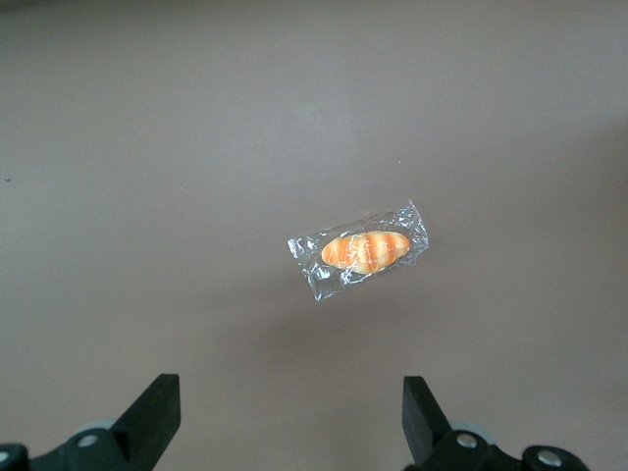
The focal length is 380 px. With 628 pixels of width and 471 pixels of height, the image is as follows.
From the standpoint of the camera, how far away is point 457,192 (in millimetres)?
585

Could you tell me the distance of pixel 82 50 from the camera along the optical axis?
0.54 meters

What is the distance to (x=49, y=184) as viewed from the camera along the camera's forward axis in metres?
0.57

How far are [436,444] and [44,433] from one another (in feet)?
2.50

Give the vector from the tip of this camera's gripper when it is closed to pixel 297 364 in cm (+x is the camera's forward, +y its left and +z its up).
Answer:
(45.7, 1.9, -15.0)

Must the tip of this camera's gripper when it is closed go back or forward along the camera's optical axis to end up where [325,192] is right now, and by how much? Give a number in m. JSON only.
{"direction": "forward", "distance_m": 0.417}

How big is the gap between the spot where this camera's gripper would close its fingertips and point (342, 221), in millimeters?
435

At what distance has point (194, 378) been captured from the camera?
62.2 cm

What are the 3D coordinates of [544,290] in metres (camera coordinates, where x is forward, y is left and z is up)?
(0.613, -0.368, -0.081)

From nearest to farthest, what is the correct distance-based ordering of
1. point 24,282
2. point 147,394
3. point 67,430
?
point 147,394, point 24,282, point 67,430

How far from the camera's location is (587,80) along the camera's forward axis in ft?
1.84

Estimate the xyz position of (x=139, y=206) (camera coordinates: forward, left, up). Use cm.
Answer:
(58.0, 27.0, 5.2)

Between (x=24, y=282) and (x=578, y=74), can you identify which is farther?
(x=24, y=282)

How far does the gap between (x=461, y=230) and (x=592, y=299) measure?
25.1 cm

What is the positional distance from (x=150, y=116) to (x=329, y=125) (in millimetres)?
264

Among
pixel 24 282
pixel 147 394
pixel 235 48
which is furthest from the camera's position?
pixel 24 282

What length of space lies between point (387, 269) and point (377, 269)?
20mm

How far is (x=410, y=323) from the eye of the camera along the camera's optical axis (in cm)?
61.4

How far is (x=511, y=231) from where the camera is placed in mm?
596

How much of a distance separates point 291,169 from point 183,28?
0.25m

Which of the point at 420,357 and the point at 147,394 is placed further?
the point at 420,357

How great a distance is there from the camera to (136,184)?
1.885ft

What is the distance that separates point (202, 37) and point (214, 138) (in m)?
0.14

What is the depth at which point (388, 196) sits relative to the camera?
0.58 m

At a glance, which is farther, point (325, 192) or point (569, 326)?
point (569, 326)

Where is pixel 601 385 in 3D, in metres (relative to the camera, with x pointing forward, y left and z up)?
(0.635, -0.476, -0.242)

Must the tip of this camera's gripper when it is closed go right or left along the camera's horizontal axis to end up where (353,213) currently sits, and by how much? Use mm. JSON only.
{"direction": "right", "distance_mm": 69}
